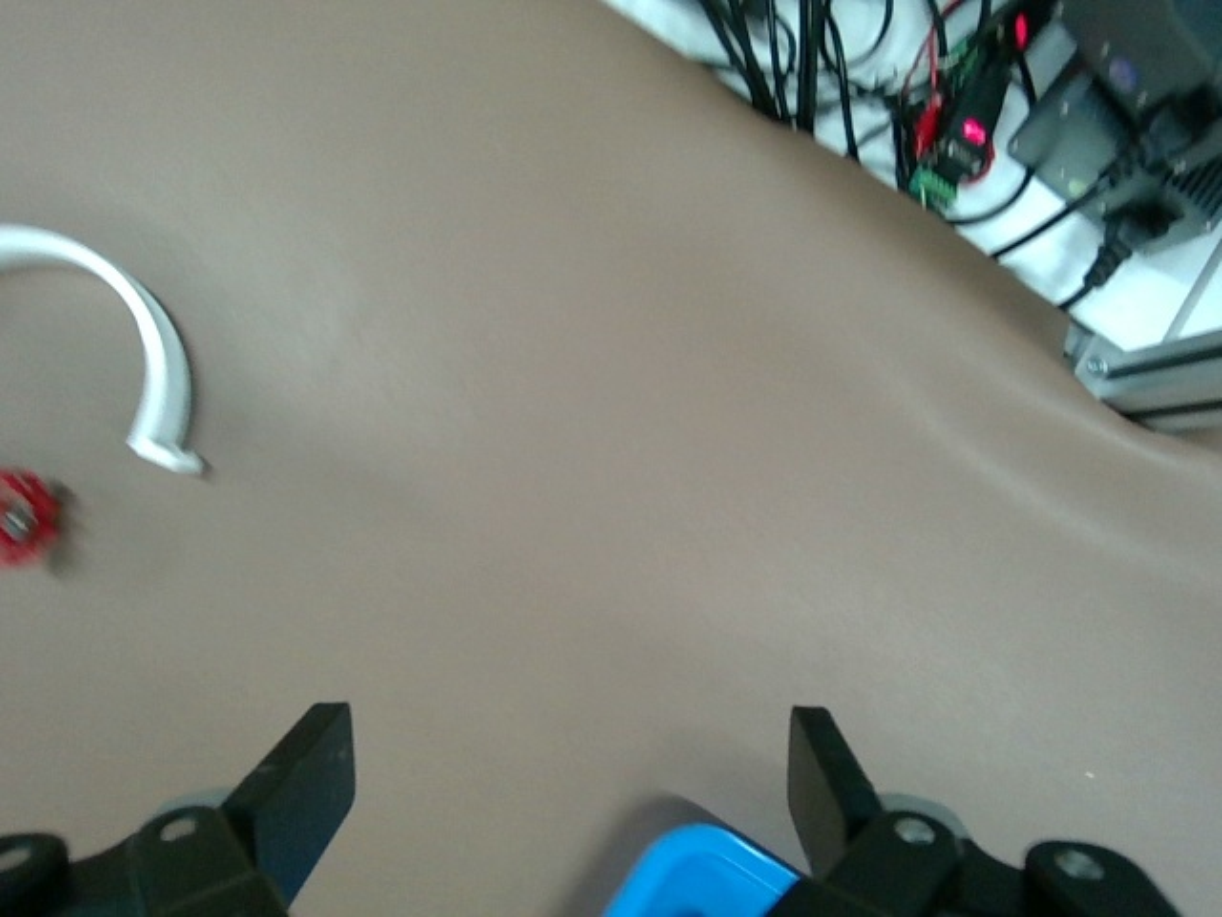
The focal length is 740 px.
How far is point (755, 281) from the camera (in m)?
0.45
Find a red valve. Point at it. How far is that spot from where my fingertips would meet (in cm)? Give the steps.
Where the fingertips would meet: at (570, 746), depth ≈ 16.4 cm
Red valve: at (27, 501), depth ≈ 38.8 cm
Ahead = object depth − fingertip depth = 38.8 − 16.4 = 22.4 cm
Right of the fingertips ≈ -30.2 cm
Down from the fingertips ≈ -4.4 cm
Total distance = √(ahead² + right² + down²) = √(22.4² + (-30.2)² + (-4.4)²) = 37.9 cm
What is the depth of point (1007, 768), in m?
0.45
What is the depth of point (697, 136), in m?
0.45
